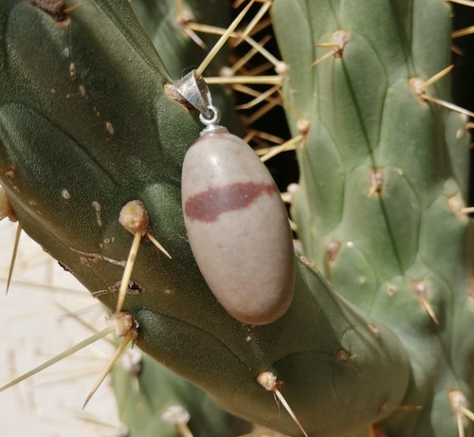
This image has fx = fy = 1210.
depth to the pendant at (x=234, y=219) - 18.0 centimetres
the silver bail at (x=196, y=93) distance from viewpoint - 19.1 centimetres
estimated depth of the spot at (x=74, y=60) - 17.5 centimetres
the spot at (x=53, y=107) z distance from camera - 17.7 centimetres
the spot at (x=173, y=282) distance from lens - 19.8 centimetres
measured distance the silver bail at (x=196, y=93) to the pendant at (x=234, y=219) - 2.4 centimetres
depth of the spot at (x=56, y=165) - 18.1 centimetres
